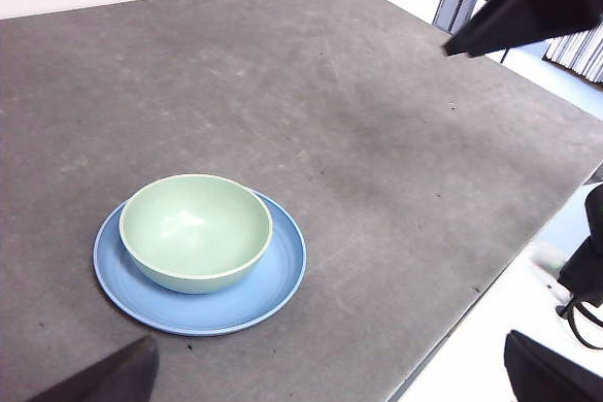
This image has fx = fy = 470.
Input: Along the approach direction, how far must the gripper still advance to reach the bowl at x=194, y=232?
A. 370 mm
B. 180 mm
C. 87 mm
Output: A
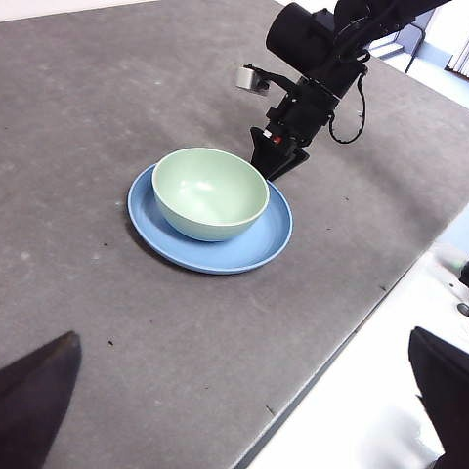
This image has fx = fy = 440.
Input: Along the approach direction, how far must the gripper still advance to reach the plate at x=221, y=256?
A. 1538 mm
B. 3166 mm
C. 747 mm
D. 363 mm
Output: D
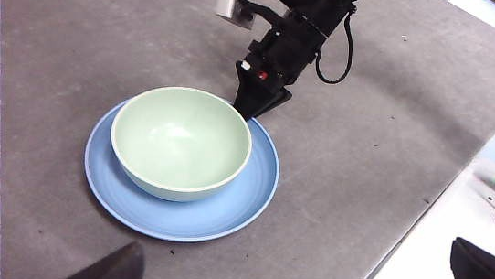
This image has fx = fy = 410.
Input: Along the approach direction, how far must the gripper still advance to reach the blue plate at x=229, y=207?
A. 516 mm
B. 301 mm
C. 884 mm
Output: B
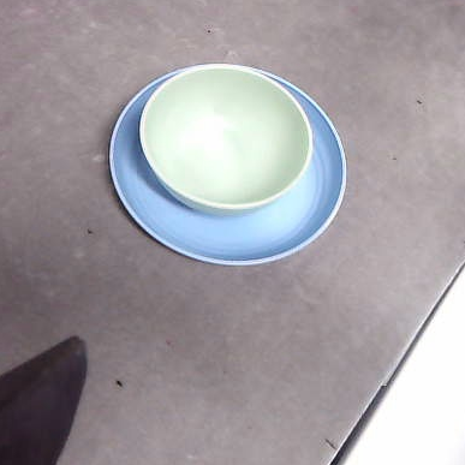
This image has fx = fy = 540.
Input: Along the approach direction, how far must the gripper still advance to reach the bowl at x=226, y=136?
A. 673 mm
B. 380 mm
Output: B
